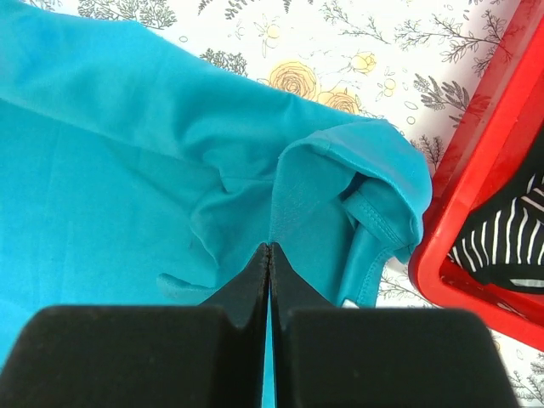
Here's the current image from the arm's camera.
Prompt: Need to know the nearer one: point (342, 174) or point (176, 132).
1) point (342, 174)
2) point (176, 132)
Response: 1

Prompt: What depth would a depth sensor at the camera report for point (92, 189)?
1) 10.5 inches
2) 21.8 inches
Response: 1

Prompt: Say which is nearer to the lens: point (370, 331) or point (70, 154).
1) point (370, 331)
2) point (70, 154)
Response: 1

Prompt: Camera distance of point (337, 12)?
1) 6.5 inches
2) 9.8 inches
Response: 2

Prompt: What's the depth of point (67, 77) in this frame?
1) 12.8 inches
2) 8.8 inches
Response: 2

